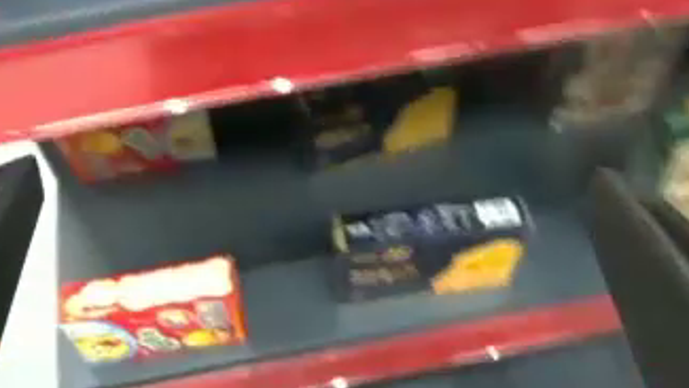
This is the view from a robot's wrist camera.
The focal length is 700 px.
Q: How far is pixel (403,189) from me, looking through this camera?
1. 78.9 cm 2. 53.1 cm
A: 1
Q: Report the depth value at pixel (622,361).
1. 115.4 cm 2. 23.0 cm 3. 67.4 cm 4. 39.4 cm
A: 1
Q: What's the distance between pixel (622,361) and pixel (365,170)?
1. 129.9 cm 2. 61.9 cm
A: 2
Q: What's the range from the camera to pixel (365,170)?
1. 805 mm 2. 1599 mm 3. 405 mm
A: 1
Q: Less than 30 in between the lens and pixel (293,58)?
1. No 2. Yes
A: 2
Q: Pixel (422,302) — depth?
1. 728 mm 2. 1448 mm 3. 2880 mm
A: 1
